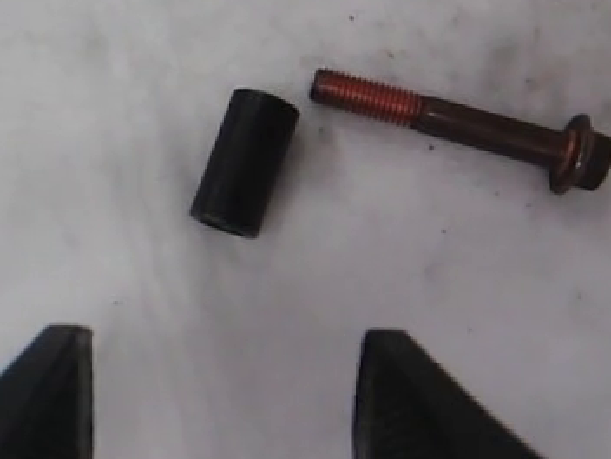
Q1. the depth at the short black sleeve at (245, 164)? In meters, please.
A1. approx. 0.201 meters

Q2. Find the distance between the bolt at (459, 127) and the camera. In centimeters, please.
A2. approx. 21.5 centimeters

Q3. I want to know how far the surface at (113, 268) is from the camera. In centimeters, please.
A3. approx. 21.0 centimeters

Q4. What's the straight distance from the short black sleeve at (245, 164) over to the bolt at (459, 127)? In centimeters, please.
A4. approx. 5.4 centimeters

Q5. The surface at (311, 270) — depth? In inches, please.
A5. approx. 8.5 inches

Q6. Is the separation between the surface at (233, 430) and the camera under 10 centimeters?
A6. no

